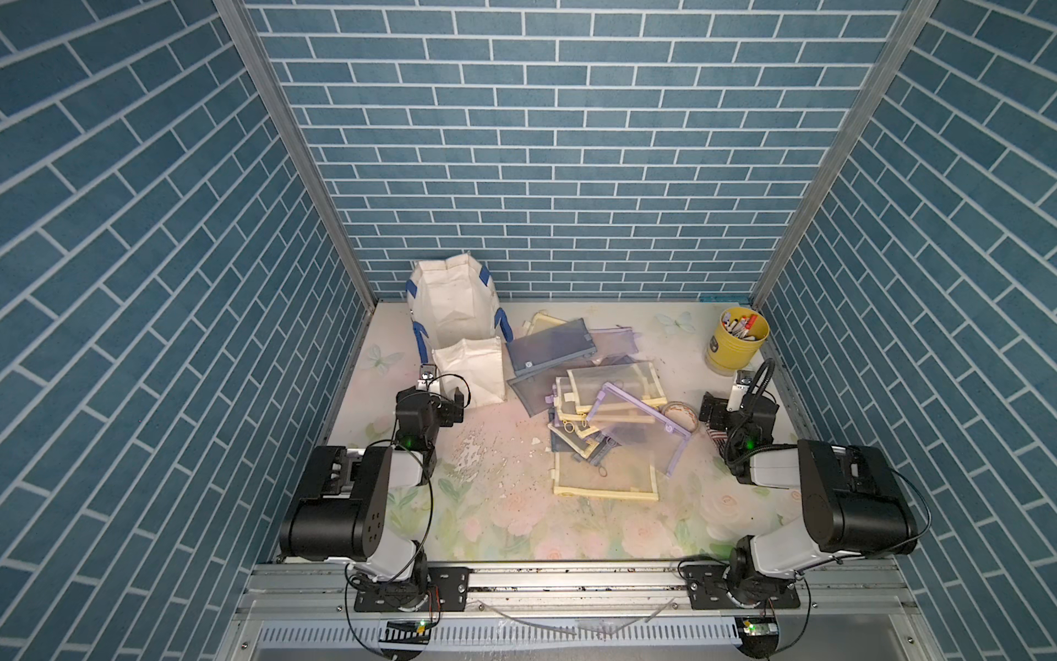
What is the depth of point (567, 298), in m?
1.270
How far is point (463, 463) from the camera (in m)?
0.910
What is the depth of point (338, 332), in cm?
109.9
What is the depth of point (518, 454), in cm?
92.8
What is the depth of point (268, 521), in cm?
81.8
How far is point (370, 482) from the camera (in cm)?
47.8
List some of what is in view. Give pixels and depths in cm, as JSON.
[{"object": "aluminium front rail", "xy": [658, 591], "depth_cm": 76.5}, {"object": "pale purple mesh pouch back", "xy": [622, 339], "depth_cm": 112.6}]
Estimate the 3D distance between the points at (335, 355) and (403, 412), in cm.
49.6
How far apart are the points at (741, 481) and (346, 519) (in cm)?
63.2
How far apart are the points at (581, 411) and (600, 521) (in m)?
0.231
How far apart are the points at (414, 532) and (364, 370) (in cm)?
46.0
